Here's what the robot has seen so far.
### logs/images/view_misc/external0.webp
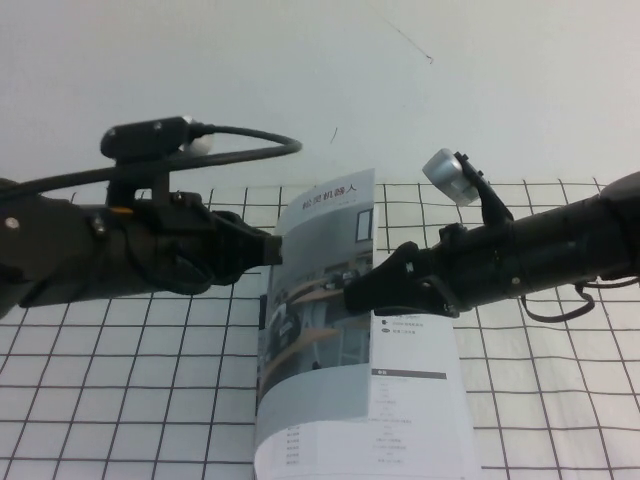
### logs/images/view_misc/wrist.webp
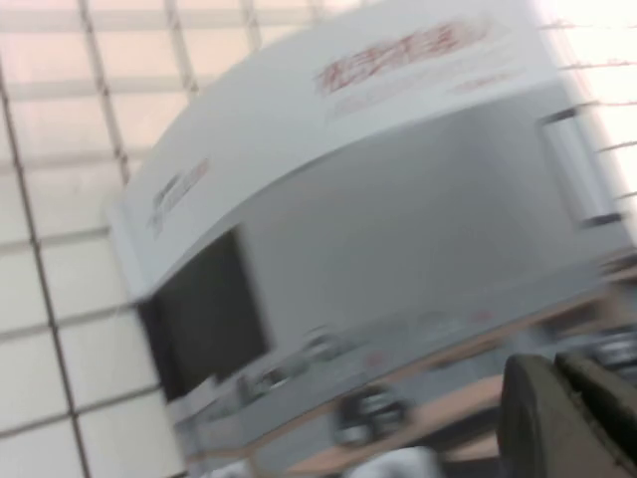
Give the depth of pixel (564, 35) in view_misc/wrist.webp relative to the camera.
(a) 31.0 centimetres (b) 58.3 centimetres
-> b
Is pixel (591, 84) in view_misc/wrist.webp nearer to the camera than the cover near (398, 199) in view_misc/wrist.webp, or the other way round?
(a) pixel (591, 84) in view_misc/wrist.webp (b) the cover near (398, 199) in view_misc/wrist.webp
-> b
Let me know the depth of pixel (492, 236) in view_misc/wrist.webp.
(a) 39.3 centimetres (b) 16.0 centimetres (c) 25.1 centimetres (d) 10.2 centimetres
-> c
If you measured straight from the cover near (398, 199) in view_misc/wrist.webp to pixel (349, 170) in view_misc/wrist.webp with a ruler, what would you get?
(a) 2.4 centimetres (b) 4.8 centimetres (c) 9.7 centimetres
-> a
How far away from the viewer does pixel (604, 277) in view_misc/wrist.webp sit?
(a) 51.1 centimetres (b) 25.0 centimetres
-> b
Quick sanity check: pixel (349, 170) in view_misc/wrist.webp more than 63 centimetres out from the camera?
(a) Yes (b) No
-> b
